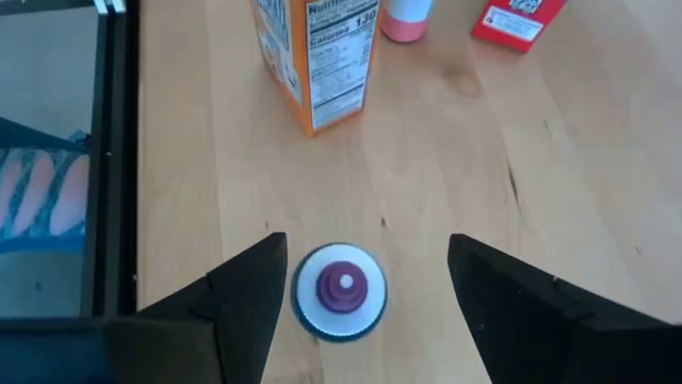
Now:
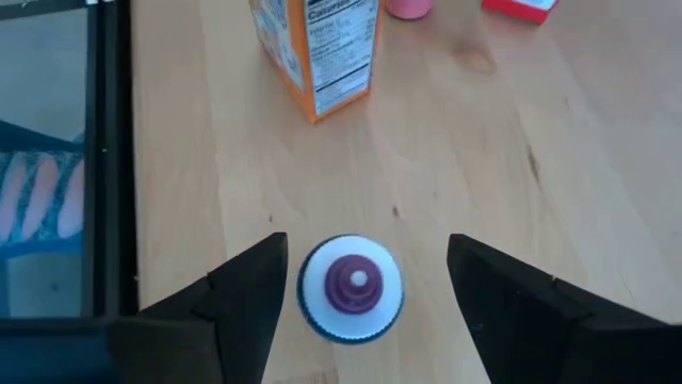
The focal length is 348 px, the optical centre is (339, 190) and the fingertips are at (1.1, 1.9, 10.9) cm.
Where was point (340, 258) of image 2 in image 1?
[330, 264]
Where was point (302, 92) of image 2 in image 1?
[300, 107]
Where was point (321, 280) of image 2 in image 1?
[313, 282]
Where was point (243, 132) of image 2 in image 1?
[243, 142]
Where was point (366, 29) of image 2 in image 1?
[362, 54]
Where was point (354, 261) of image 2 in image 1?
[343, 266]
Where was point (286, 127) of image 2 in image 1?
[284, 140]
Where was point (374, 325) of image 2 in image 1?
[359, 324]
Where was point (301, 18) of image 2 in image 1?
[303, 43]
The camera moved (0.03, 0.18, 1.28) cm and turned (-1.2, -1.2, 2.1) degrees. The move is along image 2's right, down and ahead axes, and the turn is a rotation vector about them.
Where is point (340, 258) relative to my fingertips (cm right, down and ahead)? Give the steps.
Match in image 1: (330, 264)
Lens distortion: small
Without the rotation = (330, 264) rotated by (1.2, 1.2, -2.1) degrees = (340, 257)
Parallax in y = 257 - 258 = -1 px, too small to triangulate
Estimated depth ~ 9.1 cm
Right of the camera = (x - centre x) * depth / focal length = (340 - 339) * 9.1 / 348 = 0.0 cm
Down from the camera = (y - centre y) * depth / focal length = (258 - 190) * 9.1 / 348 = 1.8 cm
From the fingertips = (right, down, depth) - fingertips = (0.0, 1.8, 9.1) - (1.1, 1.9, 10.9) = (-1.1, -0.1, -1.8) cm
Is that point where the fingertips would close? yes
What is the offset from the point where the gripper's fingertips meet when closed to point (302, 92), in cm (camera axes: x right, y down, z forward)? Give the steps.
Match in image 1: (300, 107)
Lens distortion: small
Without the rotation = (300, 107) rotated by (1.2, 1.2, -2.1) degrees = (304, 101)
Parallax in y = 101 - 92 = 9 px, too small to triangulate
Estimated depth ~ 19.4 cm
Right of the camera = (x - centre x) * depth / focal length = (302 - 339) * 19.4 / 348 = -2.1 cm
Down from the camera = (y - centre y) * depth / focal length = (92 - 190) * 19.4 / 348 = -5.5 cm
From the fingertips = (right, down, depth) - fingertips = (-2.1, -5.5, 19.4) - (1.1, 1.9, 10.9) = (-3.2, -7.4, 8.5) cm
Is that point where the fingertips would close? no
